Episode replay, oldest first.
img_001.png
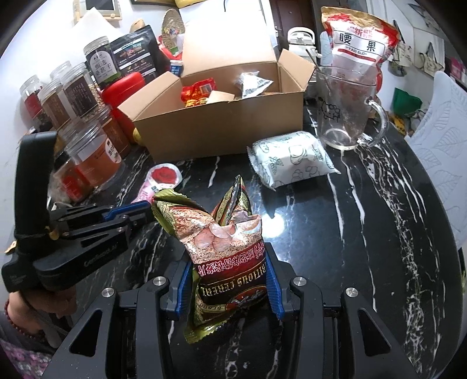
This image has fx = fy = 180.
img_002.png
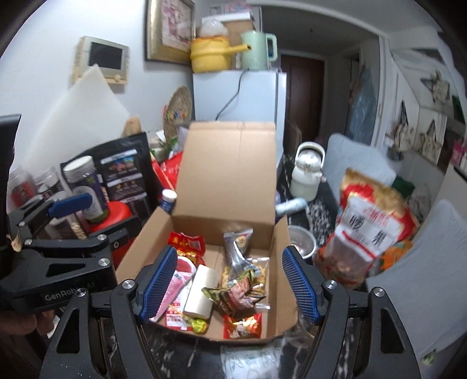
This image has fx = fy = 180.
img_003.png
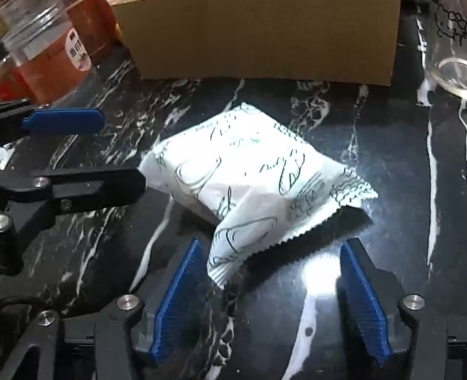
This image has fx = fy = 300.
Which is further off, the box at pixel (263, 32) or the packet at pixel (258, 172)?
The box.
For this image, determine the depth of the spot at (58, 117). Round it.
About 17 centimetres.
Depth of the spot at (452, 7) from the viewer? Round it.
About 12 centimetres.
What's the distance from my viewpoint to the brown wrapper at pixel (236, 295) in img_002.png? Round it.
About 25 centimetres.
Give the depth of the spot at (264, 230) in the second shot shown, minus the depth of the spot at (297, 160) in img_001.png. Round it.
21 centimetres.
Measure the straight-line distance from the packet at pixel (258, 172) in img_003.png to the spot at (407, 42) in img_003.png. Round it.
About 22 centimetres.
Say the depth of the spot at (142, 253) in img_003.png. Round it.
About 17 centimetres.
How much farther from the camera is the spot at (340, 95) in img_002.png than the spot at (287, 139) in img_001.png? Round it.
210 centimetres.
